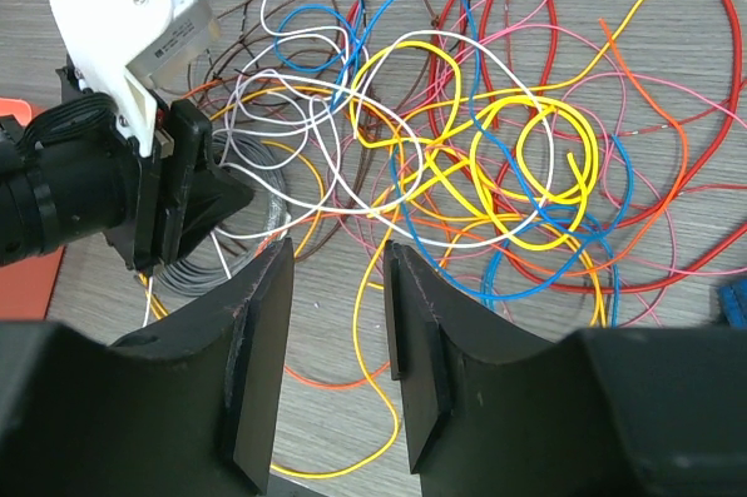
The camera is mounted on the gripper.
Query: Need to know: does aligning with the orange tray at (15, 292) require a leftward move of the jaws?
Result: yes
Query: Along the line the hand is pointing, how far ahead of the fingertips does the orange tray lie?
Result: 9.3 centimetres
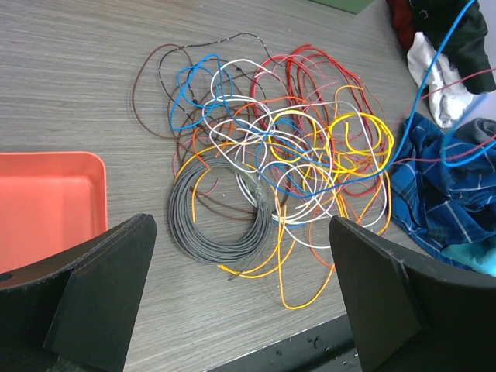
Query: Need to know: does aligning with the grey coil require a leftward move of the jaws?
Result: yes
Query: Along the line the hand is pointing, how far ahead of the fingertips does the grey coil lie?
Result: 7.1 centimetres
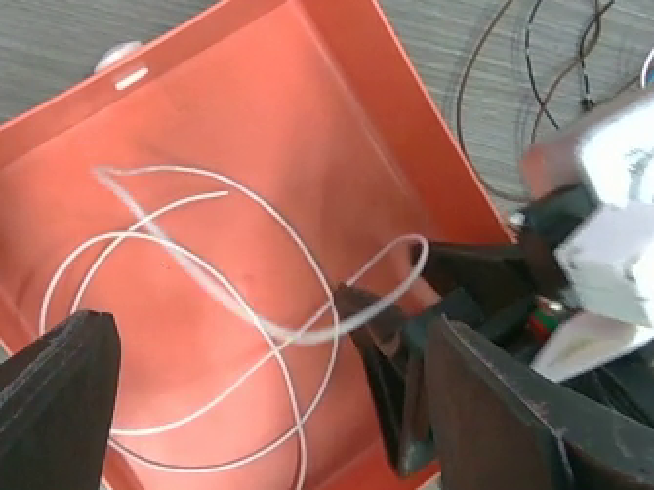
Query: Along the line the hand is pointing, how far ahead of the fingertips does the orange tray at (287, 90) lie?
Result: 19.1 centimetres
